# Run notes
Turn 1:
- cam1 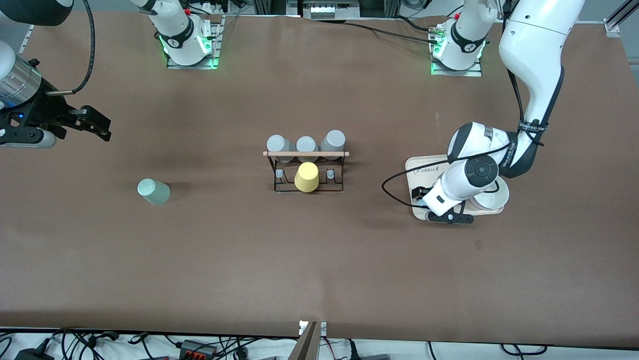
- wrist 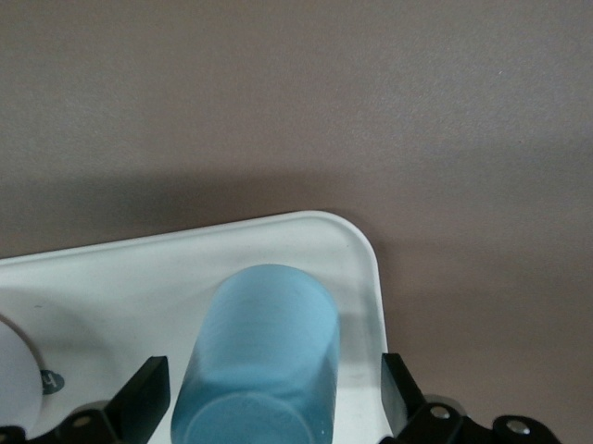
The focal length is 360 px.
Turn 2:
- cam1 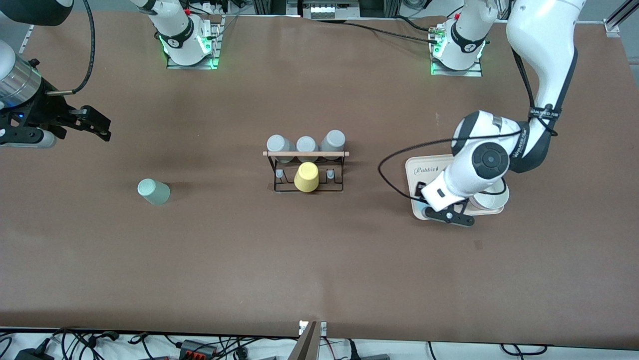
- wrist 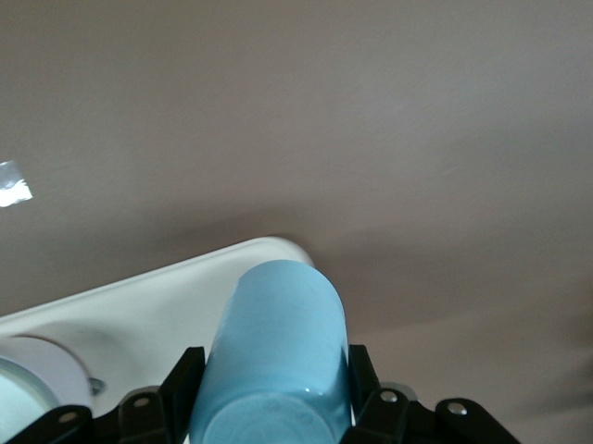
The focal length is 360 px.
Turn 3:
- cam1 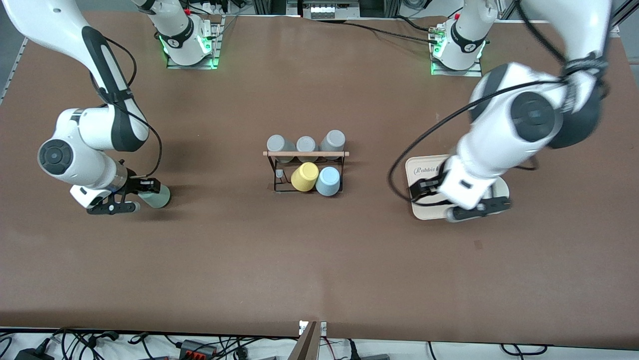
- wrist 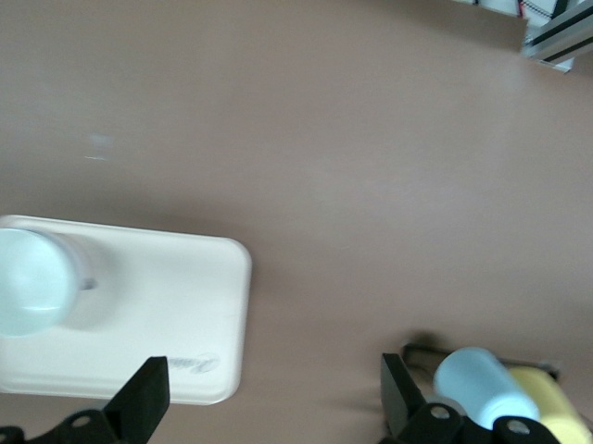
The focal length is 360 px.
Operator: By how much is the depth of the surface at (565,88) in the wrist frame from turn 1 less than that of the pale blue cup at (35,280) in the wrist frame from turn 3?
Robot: 0.248 m
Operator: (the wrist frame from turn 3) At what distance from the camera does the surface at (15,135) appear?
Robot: 0.421 m
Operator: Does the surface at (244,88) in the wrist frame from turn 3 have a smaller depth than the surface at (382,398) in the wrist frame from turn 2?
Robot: no
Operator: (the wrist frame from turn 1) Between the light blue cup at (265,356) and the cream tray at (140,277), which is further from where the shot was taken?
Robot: the cream tray
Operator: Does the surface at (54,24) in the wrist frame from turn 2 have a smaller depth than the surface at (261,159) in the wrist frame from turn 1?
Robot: no
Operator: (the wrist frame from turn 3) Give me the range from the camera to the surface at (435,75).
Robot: 0.457 m
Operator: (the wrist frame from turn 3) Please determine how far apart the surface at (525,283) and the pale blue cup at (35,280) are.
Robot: 0.639 m
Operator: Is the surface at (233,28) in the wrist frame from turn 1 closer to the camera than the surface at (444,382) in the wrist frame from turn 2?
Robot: yes
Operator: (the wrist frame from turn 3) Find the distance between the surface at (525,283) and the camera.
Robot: 0.500 m
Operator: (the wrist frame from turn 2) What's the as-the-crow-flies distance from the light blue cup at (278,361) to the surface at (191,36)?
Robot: 0.232 m
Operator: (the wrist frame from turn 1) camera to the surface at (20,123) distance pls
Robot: 0.183 m
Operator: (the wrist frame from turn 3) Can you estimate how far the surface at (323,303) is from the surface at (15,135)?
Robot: 0.429 m
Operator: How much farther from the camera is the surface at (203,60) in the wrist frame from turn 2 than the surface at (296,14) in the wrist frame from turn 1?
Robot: 0.083 m
